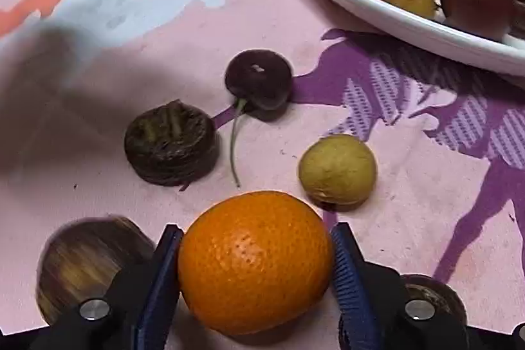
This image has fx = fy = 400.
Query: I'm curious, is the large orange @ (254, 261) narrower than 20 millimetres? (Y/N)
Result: N
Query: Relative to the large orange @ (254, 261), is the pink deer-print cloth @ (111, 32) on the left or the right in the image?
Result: left
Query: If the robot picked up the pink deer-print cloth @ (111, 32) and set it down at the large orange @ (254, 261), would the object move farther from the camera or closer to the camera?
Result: closer
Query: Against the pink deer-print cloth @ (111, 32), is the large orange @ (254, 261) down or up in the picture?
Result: down
